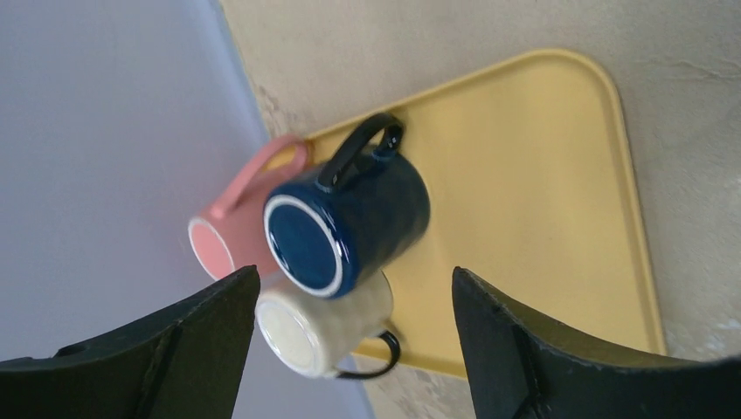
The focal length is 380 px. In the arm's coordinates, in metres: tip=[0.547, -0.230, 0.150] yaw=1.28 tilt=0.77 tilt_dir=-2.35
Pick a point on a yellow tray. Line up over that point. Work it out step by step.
Yellow tray: at (515, 144)
Where the gripper would land: (494, 178)
Offset right in the picture ≈ 0.010 m
Offset up in the picture ≈ 0.024 m
Picture right, in the arm's axes = (cos(yaw), sin(yaw)) = (cos(1.28), sin(1.28)) = (0.287, 0.958)
Picture up, in the arm's axes = (-sin(yaw), cos(yaw)) = (-0.958, 0.287)
Move = offset right × picture right + offset up × picture up = 0.010 × (0.287, 0.958) + 0.024 × (-0.958, 0.287) = (-0.020, 0.016) m
Target = tip + move = (0.547, -0.230) + (-0.020, 0.016) = (0.527, -0.214) m
Length of the move = √((-0.020)² + 0.016²) = 0.026 m
Lined up before the move (within 0.02 m)? 0.026 ≥ 0.02, so no
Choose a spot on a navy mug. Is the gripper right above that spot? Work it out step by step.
Navy mug: at (346, 213)
Where the gripper would land: (494, 178)
Offset right in the picture ≈ -0.054 m
Offset up in the picture ≈ -0.013 m
Picture right, in the arm's axes = (cos(yaw), sin(yaw)) = (cos(1.28), sin(1.28)) = (0.287, 0.958)
Picture up, in the arm's axes = (-sin(yaw), cos(yaw)) = (-0.958, 0.287)
Move = offset right × picture right + offset up × picture up = -0.054 × (0.287, 0.958) + (-0.013) × (-0.958, 0.287) = (-0.003, -0.055) m
Target = tip + move = (0.547, -0.230) + (-0.003, -0.055) = (0.544, -0.285) m
Length of the move = √((-0.003)² + (-0.055)²) = 0.055 m
Lined up (within 0.02 m)? 0.055 ≥ 0.02, so no
